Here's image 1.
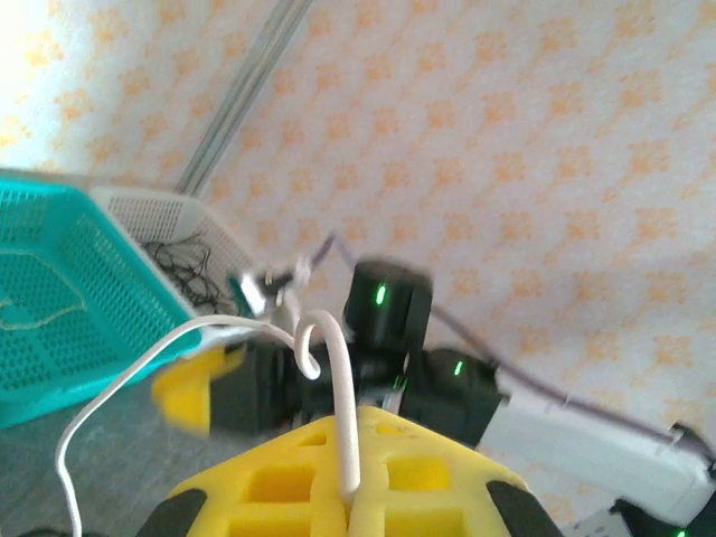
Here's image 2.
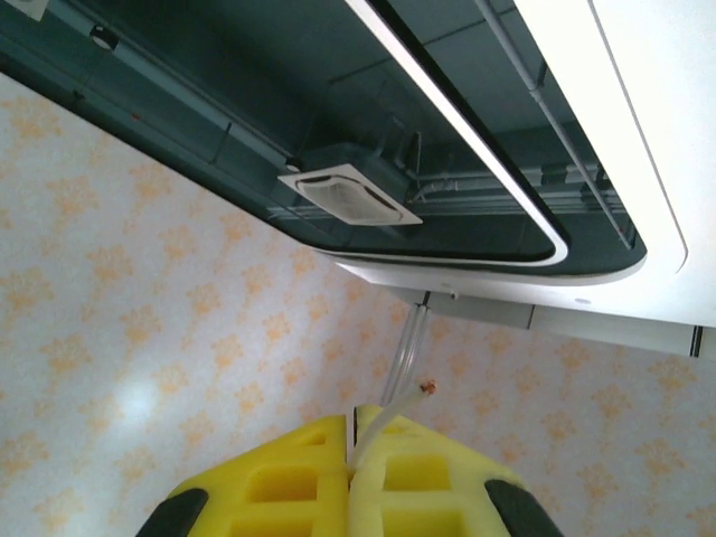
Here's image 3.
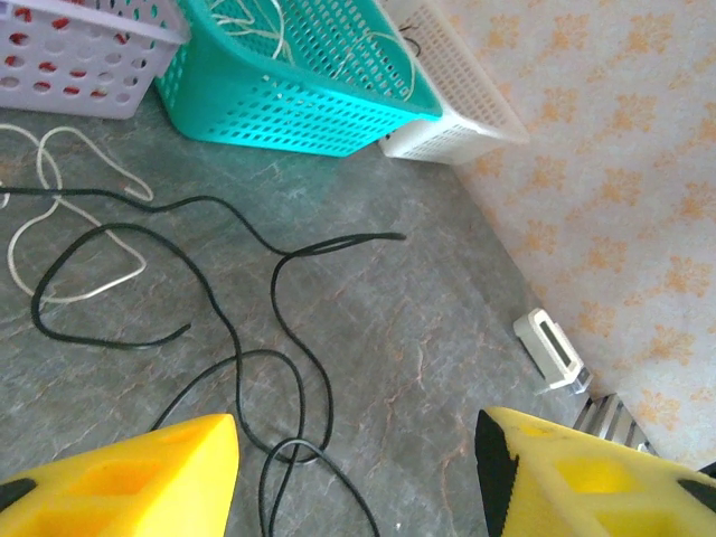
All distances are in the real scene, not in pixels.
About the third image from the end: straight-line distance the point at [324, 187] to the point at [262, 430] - 58.3 centimetres.
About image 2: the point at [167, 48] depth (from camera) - 298.1 centimetres.
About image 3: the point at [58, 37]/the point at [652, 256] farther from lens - The point at [652, 256].
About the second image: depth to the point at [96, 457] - 58.0 centimetres.
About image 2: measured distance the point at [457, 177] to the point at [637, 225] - 121.5 centimetres.
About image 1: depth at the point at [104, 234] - 66.0 centimetres.
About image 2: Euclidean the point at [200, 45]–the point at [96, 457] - 323.1 centimetres.
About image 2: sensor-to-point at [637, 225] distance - 243.9 centimetres.
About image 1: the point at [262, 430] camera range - 30.5 centimetres.
